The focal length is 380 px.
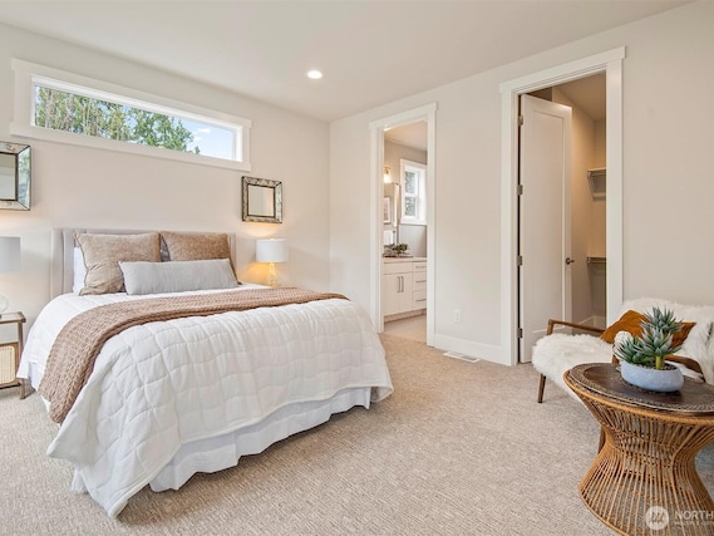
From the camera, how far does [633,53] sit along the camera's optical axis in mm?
2803

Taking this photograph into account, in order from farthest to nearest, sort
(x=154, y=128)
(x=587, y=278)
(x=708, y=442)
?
(x=587, y=278) → (x=154, y=128) → (x=708, y=442)

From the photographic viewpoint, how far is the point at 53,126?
3.14m

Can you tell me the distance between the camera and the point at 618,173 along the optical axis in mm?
2871

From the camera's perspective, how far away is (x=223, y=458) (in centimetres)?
179

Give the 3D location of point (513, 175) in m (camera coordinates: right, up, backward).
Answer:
(1.42, 0.84, -3.46)

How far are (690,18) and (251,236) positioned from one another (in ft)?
13.5

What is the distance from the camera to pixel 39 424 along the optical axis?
228cm

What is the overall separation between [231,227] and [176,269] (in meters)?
1.16

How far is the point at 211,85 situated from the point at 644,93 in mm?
3806

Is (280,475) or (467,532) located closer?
(467,532)

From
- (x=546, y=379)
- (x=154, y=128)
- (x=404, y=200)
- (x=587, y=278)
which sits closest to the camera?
(x=546, y=379)

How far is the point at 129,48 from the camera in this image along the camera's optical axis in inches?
126

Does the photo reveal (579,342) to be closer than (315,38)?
Yes

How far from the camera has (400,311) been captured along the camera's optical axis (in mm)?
5532

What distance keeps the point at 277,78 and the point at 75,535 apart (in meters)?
3.68

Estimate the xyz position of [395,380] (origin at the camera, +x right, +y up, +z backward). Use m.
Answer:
(0.31, -0.90, -3.07)

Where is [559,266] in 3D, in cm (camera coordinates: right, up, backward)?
(200, 1, -380)

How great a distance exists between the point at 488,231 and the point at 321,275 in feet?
7.57

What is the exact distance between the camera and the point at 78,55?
3201 millimetres

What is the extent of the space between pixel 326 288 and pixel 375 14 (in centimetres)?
326

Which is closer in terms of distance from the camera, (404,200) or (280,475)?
(280,475)

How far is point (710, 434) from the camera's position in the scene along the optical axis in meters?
1.35
